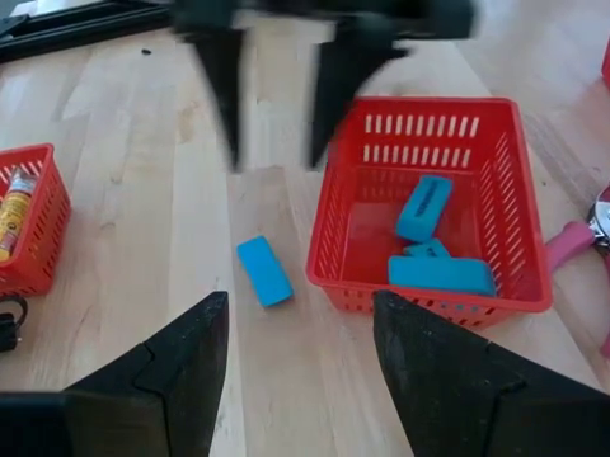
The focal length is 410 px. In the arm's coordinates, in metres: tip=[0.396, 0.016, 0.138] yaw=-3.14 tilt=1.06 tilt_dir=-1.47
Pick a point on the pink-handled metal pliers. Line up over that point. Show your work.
Pink-handled metal pliers: pixel (605, 232)
Where the gripper would land: (325, 440)
Error right in the picture ≈ 0.179 m
Error up in the picture ≈ 0.104 m
Picture right, in the arm's axes = (cos(yaw), sin(yaw)) = (cos(-3.14), sin(-3.14)) = (-1.000, -0.002)
Picture up, in the arm's axes = (-sin(yaw), cos(yaw)) = (0.002, -1.000)
Move = error right * picture right + error up * picture up = 0.179 * (-1.000, -0.002) + 0.104 * (0.002, -1.000) = (-0.179, -0.104) m
Goal = tip + move = (0.396, 0.016) + (-0.179, -0.104) = (0.217, -0.088) m
Distance to move = sqrt((-0.179)^2 + (-0.104)^2) = 0.207 m
Already lined up (within 0.02 m)? 0.207 >= 0.02, so no
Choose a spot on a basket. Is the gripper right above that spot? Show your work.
Basket: pixel (453, 139)
Where the gripper would land: (325, 440)
Error right in the picture ≈ 0.109 m
Error up in the picture ≈ 0.184 m
Picture right, in the arm's axes = (cos(yaw), sin(yaw)) = (cos(-3.14), sin(-3.14)) = (-1.000, -0.002)
Picture up, in the arm's axes = (-sin(yaw), cos(yaw)) = (0.002, -1.000)
Move = error right * picture right + error up * picture up = 0.109 * (-1.000, -0.002) + 0.184 * (0.002, -1.000) = (-0.109, -0.184) m
Goal = tip + move = (0.396, 0.016) + (-0.109, -0.184) = (0.287, -0.168) m
Distance to move = sqrt((-0.109)^2 + (-0.184)^2) = 0.214 m
Lined up (within 0.02 m)? 0.214 >= 0.02, so no
